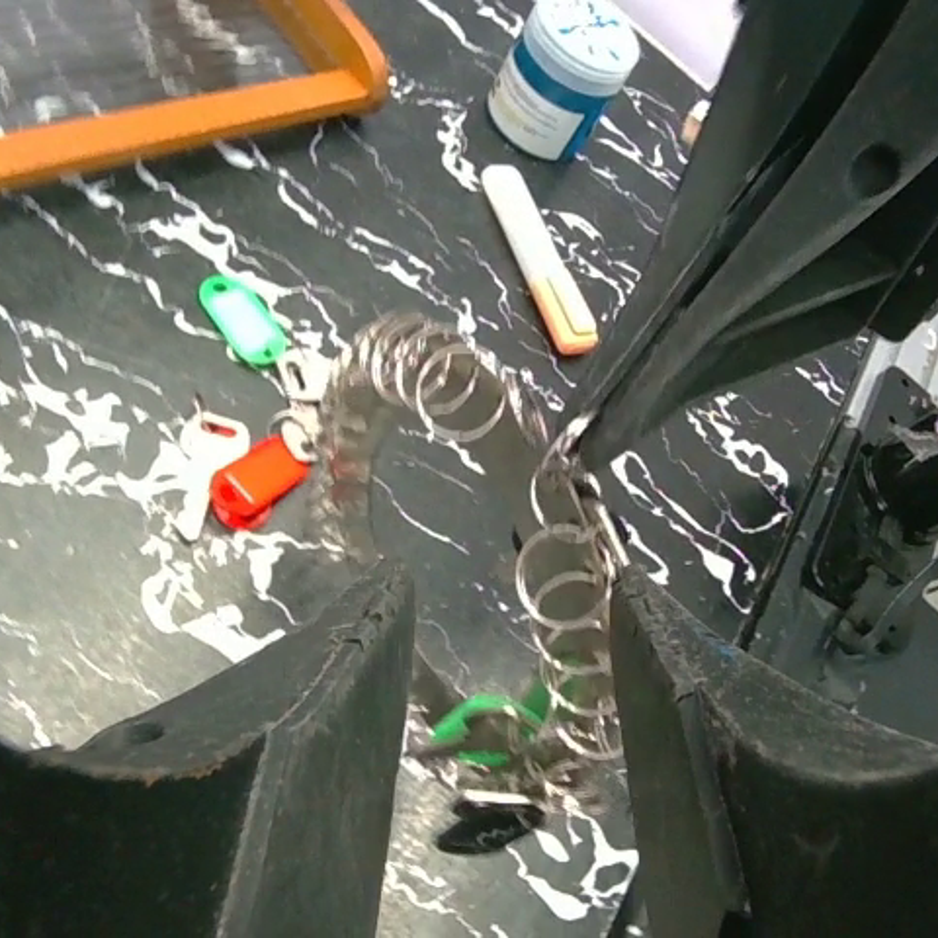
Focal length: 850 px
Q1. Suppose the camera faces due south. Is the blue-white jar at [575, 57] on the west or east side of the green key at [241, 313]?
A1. west

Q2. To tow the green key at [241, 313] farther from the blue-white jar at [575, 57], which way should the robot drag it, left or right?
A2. left

